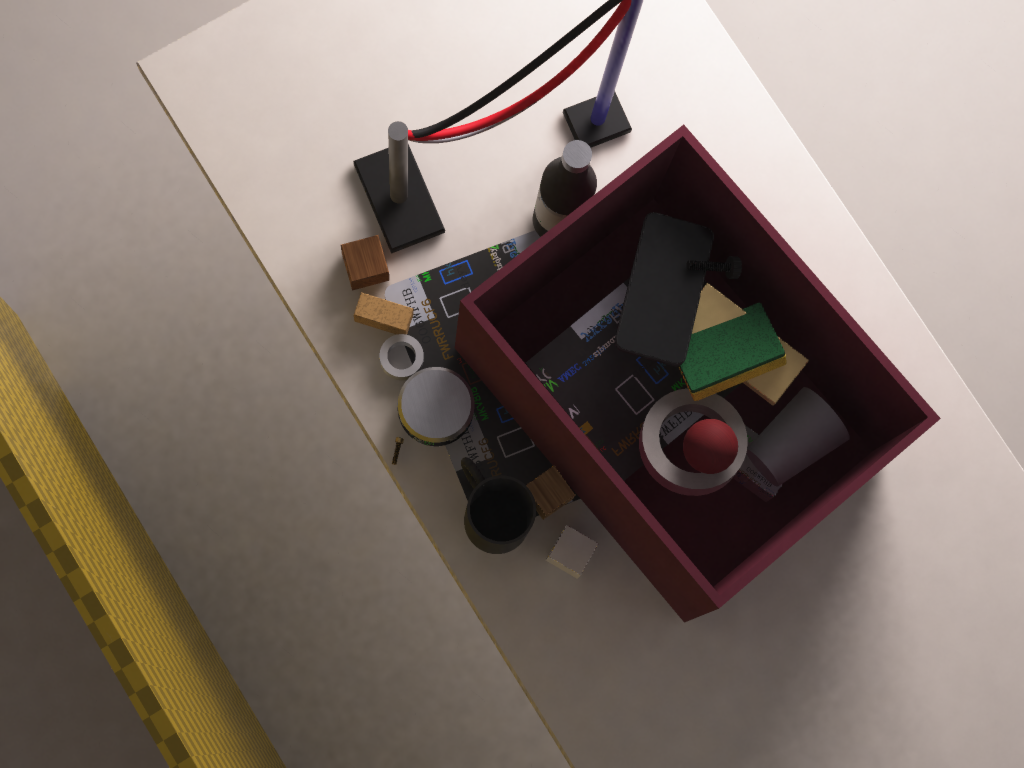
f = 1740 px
camera range to the ball located at [710, 446]:
1.77 m
camera-to-spot at [779, 190] distance:
2.03 m
nearer item, the cup located at [797, 438] vs the spot at [491, 661]:
The cup located at [797, 438]
the phone located at [663, 290] distance from lens:
1.83 m
camera range to the spot at [678, 363]:
1.81 m
sensor-to-spot at [906, 284] distance:
2.68 m
the spot at [378, 324] camera distance:
1.95 m
spatial distance the phone located at [663, 290] to the cup located at [797, 438]:
0.22 m
